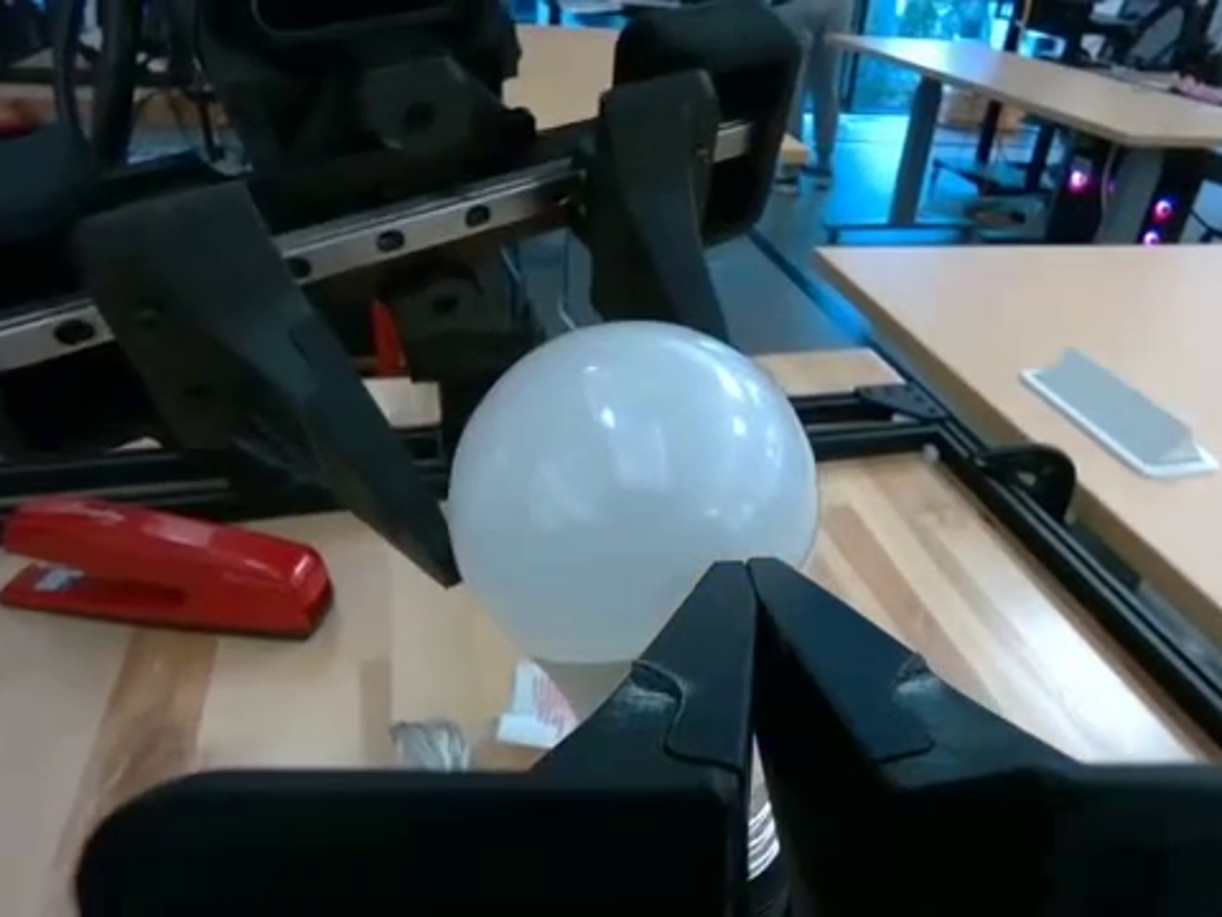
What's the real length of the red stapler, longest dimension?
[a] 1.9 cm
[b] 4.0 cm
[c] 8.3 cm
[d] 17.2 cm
[d] 17.2 cm
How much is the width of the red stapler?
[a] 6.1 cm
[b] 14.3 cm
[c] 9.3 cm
[a] 6.1 cm
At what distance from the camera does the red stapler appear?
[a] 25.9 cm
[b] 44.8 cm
[b] 44.8 cm
